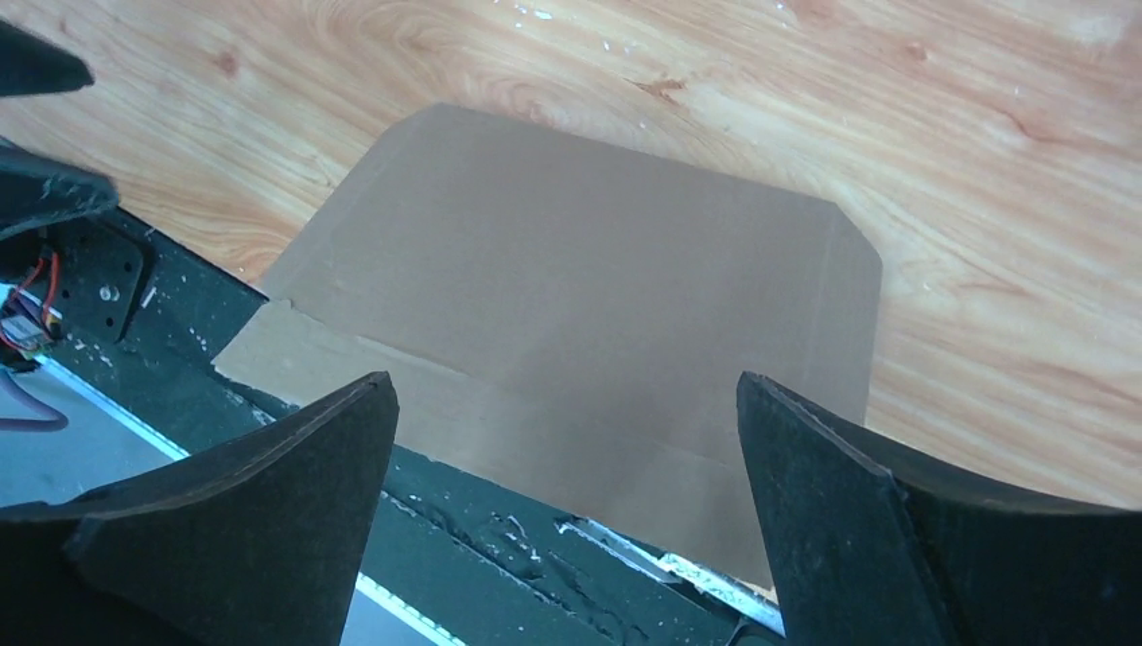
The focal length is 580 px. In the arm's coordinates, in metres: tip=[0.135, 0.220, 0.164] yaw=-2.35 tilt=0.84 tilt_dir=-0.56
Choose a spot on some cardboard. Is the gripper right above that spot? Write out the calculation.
Cardboard: pixel (564, 276)
Where the gripper would land: (583, 363)
Gap right in the image ~ -0.013 m
Gap up in the image ~ 0.030 m
Image right, in the arm's axes = (cos(yaw), sin(yaw)) = (cos(-2.35), sin(-2.35)) = (-0.703, -0.711)
Image up, in the arm's axes = (-sin(yaw), cos(yaw)) = (0.711, -0.703)
Move = gap right * image right + gap up * image up = -0.013 * (-0.703, -0.711) + 0.030 * (0.711, -0.703) = (0.030, -0.012) m
New position = tip + move = (0.135, 0.220) + (0.030, -0.012) = (0.165, 0.208) m
Distance to move = sqrt(0.030**2 + (-0.012)**2) = 0.032 m
Lined up (within 0.02 m)? 0.032 >= 0.02, so no
